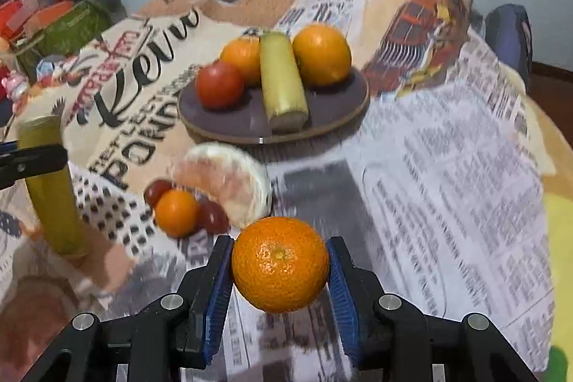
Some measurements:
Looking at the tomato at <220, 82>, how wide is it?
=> 4.9 cm
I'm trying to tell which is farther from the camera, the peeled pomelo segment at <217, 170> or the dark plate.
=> The dark plate
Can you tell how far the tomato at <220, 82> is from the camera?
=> 27.4 cm
